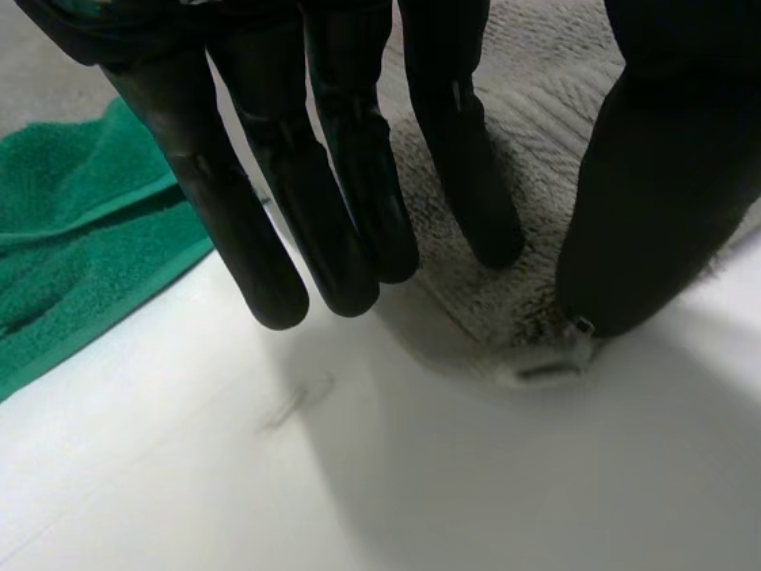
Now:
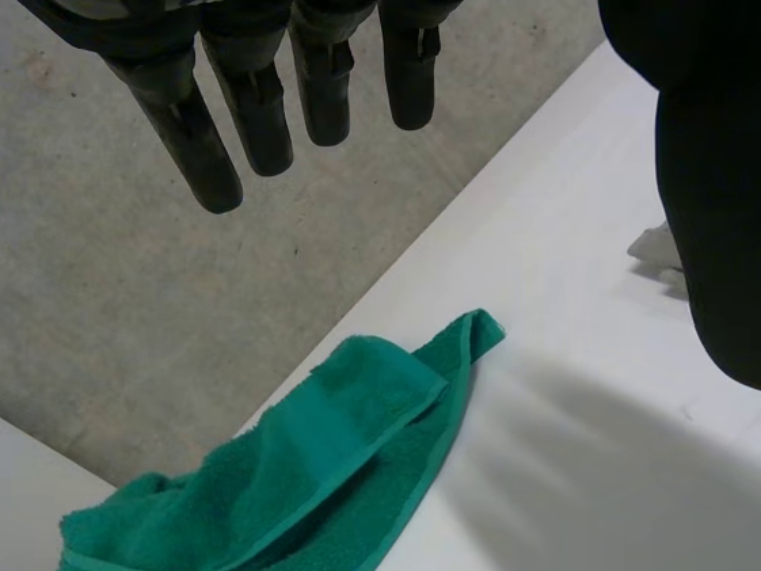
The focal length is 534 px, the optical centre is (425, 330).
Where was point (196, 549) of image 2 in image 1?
[9, 212]
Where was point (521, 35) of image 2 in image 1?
out of view
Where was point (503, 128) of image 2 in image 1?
out of view
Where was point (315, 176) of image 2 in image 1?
out of view
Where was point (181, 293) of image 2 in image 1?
out of view
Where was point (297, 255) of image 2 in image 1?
out of view
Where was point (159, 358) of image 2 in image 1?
out of view
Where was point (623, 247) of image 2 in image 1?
out of view
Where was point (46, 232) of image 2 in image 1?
out of view
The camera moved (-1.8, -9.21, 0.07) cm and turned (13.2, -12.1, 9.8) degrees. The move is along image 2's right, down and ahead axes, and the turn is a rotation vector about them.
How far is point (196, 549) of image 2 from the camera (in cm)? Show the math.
In image 1: (9, 212)
Lens distortion: small
With the camera's turn undone = (9, 212) rotated by (-13.2, 12.1, -9.8) degrees = (167, 397)
Shift in y = 397 - 549 = -152 px
Pixels from centre = 397 - 330 = 67 px
Depth = (focal length * move down - pixels from centre * move ahead) / shift = (534 * (-9.21) - 67 * 0.07) / (-152) = (-4918.14 - 4.69) / (-152) = -4922.83 / (-152) = 32.4 cm
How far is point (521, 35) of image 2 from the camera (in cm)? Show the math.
In image 1: out of view, so can't triangulate
Estimated depth: about 68.0 cm
